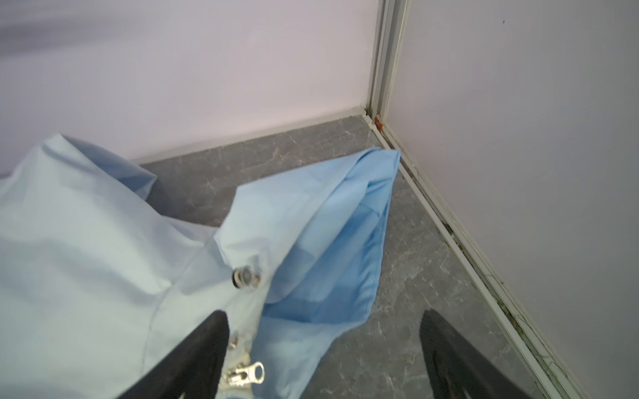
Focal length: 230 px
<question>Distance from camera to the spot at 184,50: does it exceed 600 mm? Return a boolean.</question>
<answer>false</answer>
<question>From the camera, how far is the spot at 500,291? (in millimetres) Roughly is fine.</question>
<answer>~285 mm</answer>
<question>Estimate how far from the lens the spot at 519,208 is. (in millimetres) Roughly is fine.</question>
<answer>~247 mm</answer>
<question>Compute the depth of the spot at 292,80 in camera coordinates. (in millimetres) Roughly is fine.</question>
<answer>~384 mm</answer>
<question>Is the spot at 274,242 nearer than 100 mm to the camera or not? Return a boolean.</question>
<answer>false</answer>
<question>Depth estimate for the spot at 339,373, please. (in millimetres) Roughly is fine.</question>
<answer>~224 mm</answer>
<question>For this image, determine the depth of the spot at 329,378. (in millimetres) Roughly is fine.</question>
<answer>~222 mm</answer>
